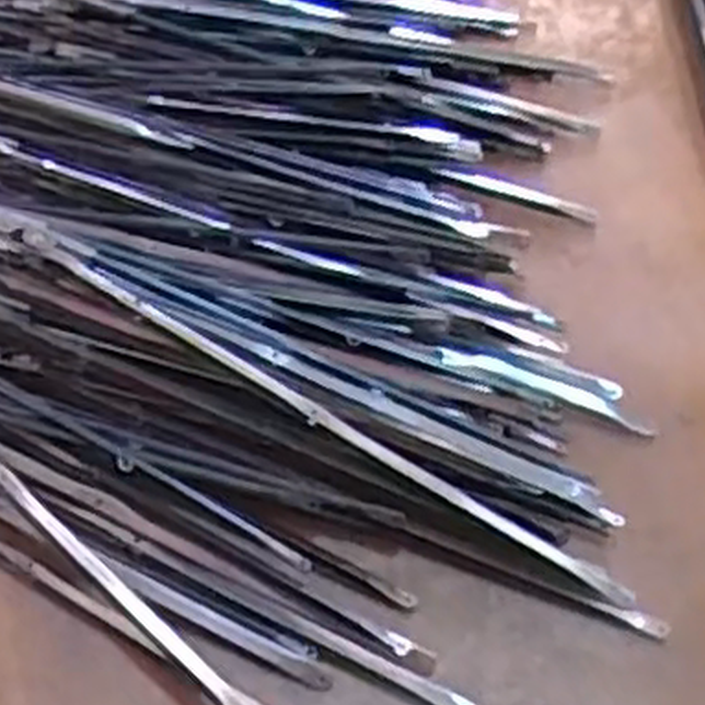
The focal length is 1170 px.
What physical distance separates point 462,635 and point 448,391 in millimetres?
69

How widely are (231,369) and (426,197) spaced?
95mm

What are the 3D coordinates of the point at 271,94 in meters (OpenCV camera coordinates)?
(-0.026, -0.082, 0.385)

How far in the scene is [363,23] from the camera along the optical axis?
16.42 inches

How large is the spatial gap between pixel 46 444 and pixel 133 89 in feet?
0.448

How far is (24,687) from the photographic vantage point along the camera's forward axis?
0.268 m

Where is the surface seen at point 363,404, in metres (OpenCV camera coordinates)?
(0.003, 0.014, 0.306)

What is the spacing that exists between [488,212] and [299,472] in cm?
11.7

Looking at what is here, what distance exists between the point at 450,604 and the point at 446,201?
137 millimetres

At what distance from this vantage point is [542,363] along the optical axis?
326 mm

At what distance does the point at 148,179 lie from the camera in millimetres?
355

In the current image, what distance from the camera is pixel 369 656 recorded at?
0.884 feet

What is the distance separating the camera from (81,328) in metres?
0.313

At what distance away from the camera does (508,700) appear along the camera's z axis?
10.46 inches

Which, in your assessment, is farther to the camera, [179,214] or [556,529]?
[179,214]

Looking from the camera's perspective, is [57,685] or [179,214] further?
[179,214]

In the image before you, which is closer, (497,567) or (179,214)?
(497,567)

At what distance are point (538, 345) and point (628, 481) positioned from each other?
0.048 m

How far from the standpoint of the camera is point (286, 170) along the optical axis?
0.362 metres

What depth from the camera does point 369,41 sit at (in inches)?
16.19

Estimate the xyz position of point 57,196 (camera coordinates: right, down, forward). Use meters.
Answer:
(-0.086, -0.045, 0.348)
